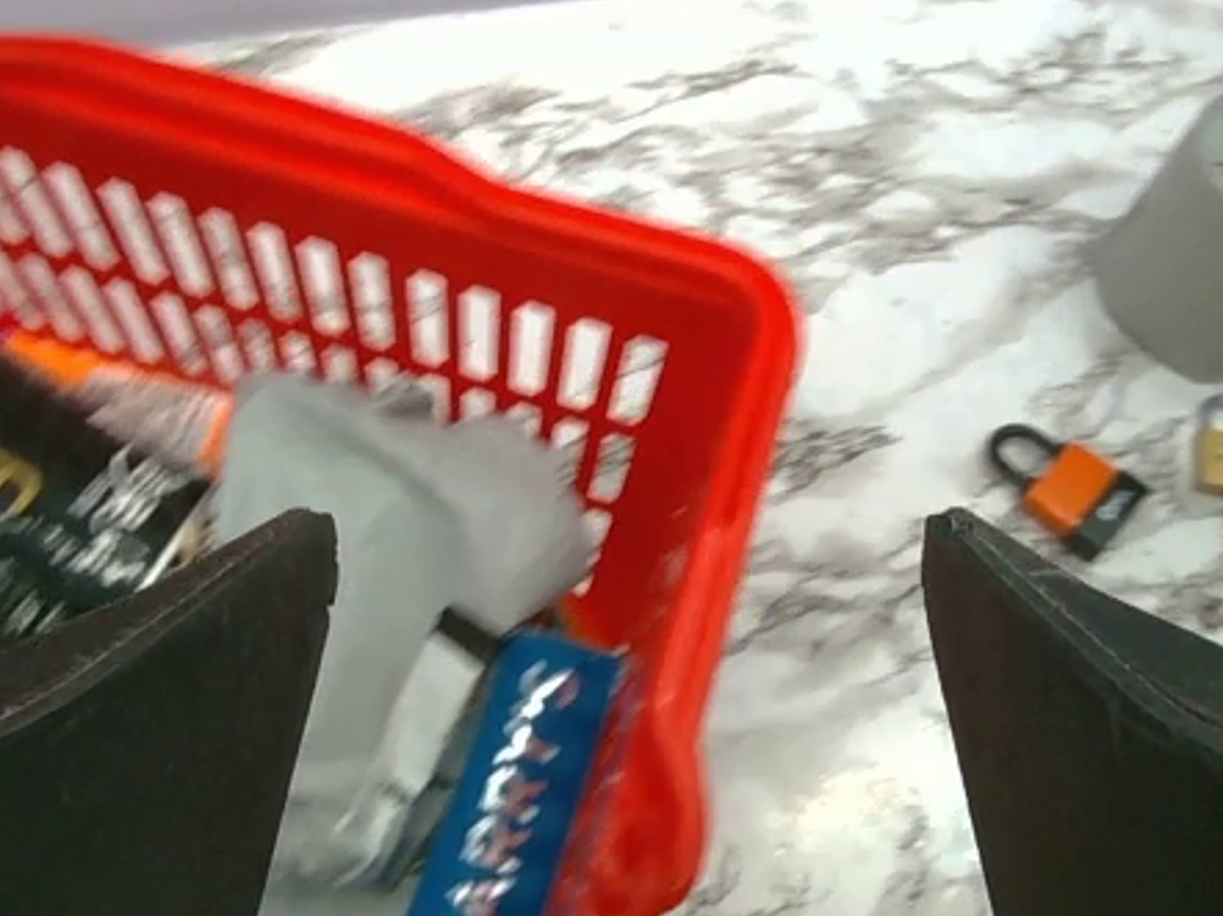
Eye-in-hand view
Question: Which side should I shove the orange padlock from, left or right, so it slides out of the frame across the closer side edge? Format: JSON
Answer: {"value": "left"}

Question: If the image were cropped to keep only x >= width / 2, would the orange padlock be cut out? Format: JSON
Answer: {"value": "no"}

